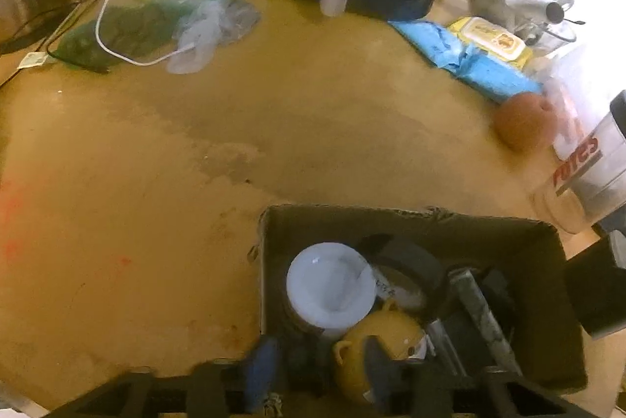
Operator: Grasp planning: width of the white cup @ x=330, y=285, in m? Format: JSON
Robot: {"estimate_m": 0.05}
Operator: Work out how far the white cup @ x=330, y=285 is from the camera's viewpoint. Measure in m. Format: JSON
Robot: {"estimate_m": 0.21}
